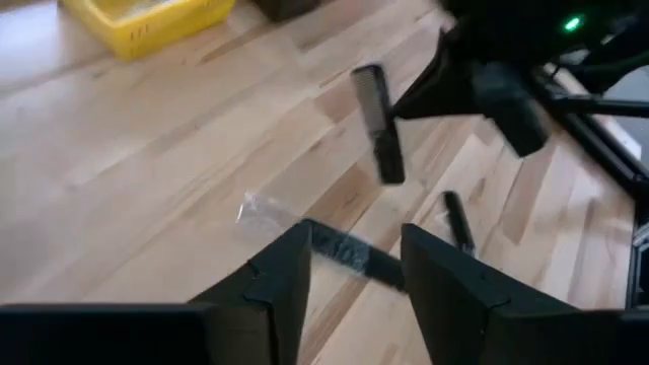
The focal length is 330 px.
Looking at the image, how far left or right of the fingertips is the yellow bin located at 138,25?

left by 164 mm

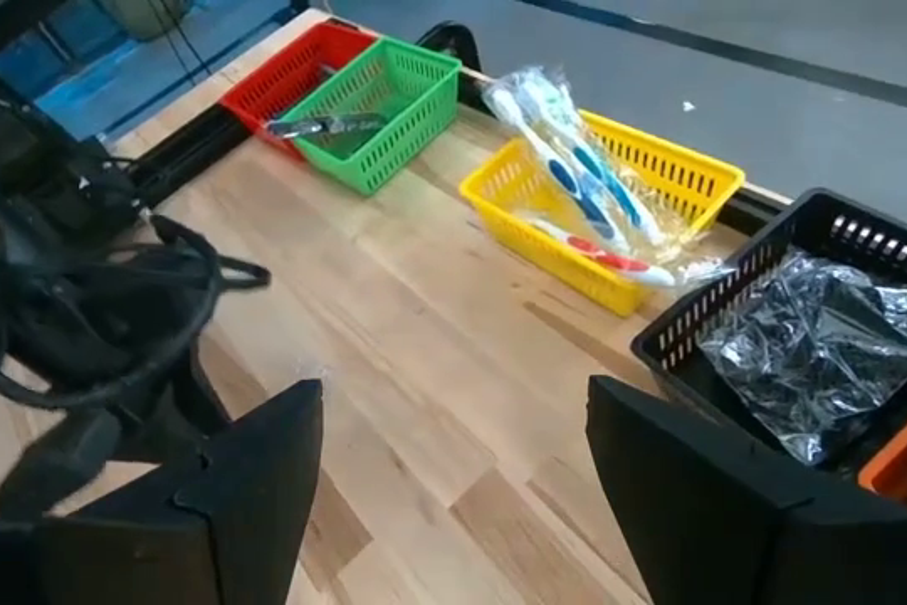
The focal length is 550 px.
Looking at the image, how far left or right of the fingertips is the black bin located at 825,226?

right by 233 mm

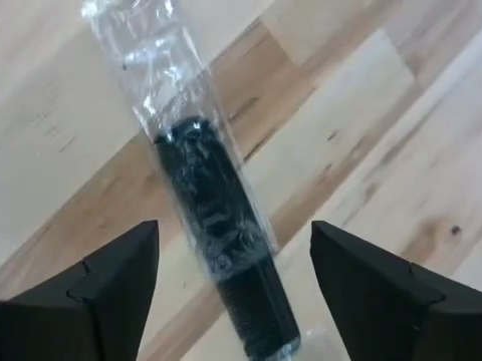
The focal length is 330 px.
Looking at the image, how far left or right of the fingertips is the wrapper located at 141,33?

left by 36 mm

